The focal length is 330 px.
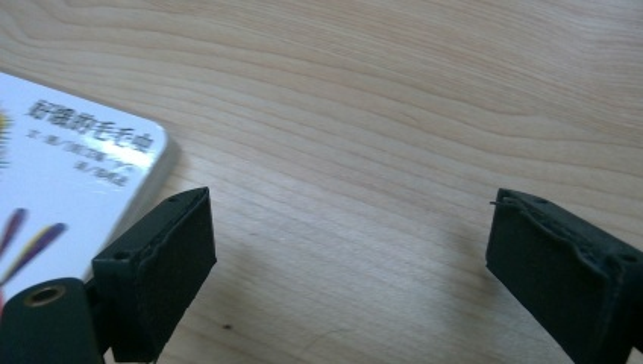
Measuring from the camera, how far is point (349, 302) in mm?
102

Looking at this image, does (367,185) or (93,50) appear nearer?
(367,185)

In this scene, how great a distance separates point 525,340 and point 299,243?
7.3cm

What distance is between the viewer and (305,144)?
0.410 feet

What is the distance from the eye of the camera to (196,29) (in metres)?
0.153

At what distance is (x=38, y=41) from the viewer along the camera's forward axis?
0.155m

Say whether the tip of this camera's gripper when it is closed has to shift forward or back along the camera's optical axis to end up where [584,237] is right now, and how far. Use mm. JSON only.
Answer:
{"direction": "back", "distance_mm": 50}

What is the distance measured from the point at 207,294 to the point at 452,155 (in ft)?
0.319

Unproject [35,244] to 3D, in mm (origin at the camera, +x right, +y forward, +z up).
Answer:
(-89, 102, -20)

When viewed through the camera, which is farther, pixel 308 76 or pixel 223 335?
pixel 308 76

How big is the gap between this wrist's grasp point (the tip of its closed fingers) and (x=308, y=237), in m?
0.018

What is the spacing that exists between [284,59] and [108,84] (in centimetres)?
7.7

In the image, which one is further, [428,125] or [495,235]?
[428,125]

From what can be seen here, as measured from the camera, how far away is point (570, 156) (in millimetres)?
118

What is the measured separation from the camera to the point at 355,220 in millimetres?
112

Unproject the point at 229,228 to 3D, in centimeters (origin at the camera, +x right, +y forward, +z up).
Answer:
(-3.1, 11.3, -1.6)

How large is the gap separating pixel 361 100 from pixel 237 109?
0.165 feet

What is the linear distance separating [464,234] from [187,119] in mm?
113

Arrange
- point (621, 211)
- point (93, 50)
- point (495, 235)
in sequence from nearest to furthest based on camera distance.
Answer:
1. point (495, 235)
2. point (621, 211)
3. point (93, 50)

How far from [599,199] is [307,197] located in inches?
3.93

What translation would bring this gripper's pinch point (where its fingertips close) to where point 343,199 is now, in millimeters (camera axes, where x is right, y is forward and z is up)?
(-1, 3, 0)

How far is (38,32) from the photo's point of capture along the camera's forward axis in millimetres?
158

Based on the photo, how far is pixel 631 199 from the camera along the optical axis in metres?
0.111

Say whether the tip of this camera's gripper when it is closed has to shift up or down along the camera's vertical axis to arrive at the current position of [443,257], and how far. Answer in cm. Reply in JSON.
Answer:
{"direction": "down", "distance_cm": 1.8}

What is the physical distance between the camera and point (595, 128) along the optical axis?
122 millimetres

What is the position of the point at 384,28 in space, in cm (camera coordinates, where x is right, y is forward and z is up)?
(2.8, 14.7, 6.9)

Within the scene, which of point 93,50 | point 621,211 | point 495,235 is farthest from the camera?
point 93,50
